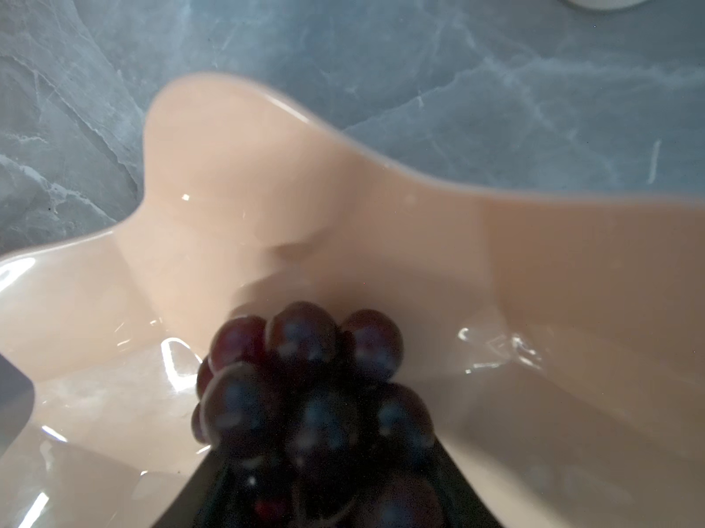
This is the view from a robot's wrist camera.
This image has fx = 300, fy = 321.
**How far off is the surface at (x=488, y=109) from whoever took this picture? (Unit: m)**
Approximately 0.102 m.

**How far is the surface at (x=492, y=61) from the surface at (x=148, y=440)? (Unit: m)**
Approximately 0.196 m.

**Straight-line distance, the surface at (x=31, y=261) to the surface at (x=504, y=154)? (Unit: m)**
Approximately 0.158 m.

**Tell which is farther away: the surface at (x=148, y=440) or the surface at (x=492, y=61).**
The surface at (x=148, y=440).

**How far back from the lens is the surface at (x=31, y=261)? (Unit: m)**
Approximately 0.088 m.

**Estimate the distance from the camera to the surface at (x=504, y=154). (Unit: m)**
Approximately 0.102 m.

